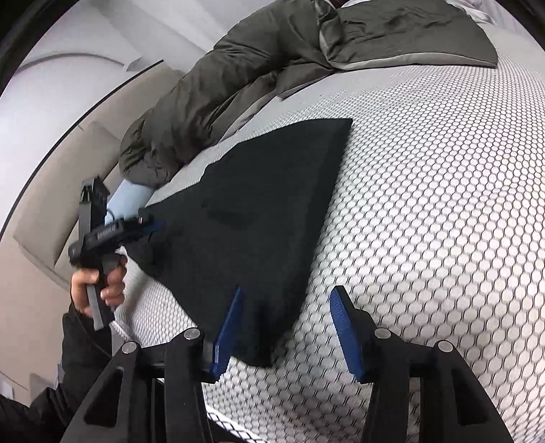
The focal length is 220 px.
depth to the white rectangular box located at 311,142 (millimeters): not in this picture
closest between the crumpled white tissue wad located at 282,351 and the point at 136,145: not in frame
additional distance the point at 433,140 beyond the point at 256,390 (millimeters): 48
